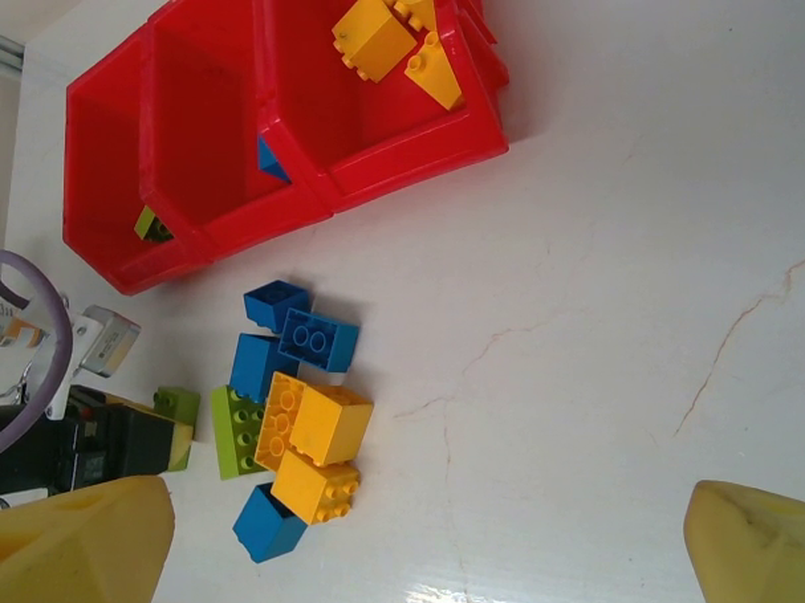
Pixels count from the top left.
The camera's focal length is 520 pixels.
Q1. Which vertical edge of the picture, right or left, is nearest to the blue brick at pixel <260, 358>?
A1. left

Q2. Imagine arms parked at each side of the frame. Which arm, right or left, would need to stretch less to reach the blue brick at pixel <260, 358>?
A2. left

Q3. If objects were handed over in order from the top of the image to the bottom, which of the blue lego at pixel <267, 529> or the blue brick at pixel <260, 358> would be handed over last?
A3. the blue lego

